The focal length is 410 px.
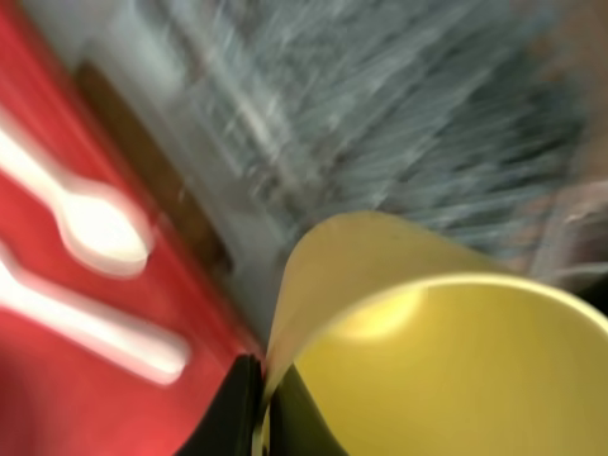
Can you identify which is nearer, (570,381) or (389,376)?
(570,381)

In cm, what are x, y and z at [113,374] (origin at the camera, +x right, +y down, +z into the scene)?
(-10.2, 7.8, 21.1)

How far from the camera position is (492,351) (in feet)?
0.429

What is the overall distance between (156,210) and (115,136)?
0.156 ft

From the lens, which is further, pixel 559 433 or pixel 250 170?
pixel 250 170

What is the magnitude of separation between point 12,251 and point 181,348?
0.343 feet

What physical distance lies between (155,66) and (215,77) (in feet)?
0.124

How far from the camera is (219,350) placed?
0.831ft

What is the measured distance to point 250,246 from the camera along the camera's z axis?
0.248 m

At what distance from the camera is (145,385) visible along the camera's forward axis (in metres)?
0.222

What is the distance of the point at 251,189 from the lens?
0.252m

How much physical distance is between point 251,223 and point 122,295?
0.084 meters

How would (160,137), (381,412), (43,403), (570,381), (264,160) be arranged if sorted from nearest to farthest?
(570,381)
(381,412)
(43,403)
(160,137)
(264,160)

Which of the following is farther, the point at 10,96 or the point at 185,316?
the point at 185,316

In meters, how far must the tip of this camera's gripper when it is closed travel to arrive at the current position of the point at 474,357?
0.076

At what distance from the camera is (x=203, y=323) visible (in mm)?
246

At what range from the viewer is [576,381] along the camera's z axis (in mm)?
107

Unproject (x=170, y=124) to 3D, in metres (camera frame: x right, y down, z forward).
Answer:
(-0.076, -0.058, 0.226)

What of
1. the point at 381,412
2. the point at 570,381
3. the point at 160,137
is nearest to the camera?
the point at 570,381

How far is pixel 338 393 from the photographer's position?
144 mm

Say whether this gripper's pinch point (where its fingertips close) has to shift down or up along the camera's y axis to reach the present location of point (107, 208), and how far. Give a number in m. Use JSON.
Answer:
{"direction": "up", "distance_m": 0.044}

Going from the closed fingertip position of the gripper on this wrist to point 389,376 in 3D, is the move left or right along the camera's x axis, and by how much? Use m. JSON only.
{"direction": "right", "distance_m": 0.040}

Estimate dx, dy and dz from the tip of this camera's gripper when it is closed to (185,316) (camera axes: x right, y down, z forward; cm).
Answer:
(-6.2, 1.9, 14.6)

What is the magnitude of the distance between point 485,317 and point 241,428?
99mm

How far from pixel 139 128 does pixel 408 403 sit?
0.659 feet

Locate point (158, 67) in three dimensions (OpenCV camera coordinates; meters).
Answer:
(-0.082, -0.090, 0.225)

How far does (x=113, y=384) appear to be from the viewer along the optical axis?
0.690 feet
